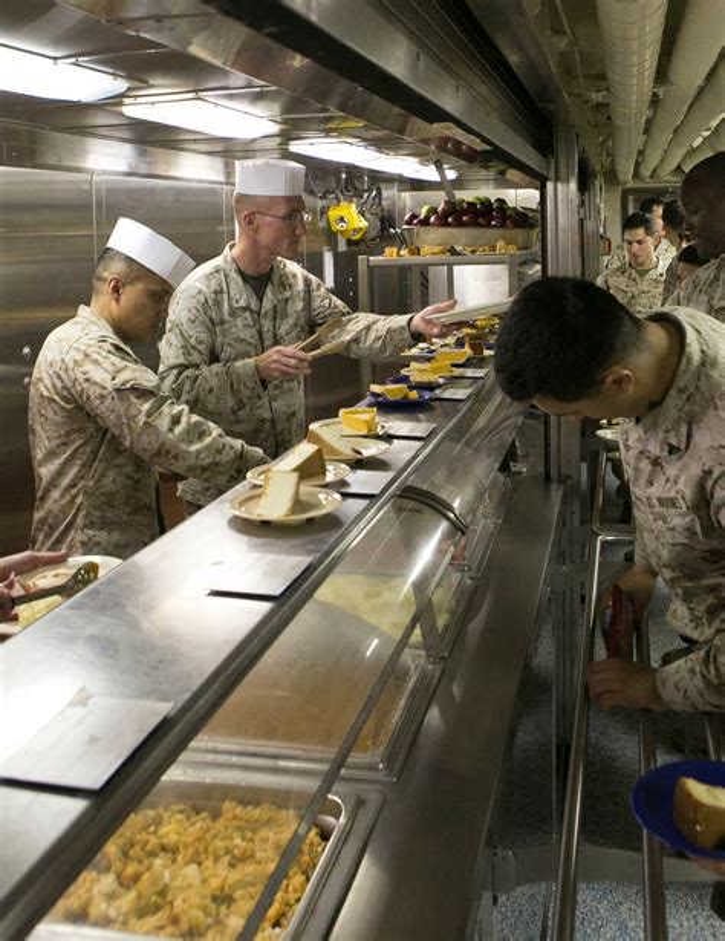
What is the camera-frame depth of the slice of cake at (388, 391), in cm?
272.5
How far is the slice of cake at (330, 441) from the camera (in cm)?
198.8
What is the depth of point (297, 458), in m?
1.73
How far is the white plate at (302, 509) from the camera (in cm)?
156.4
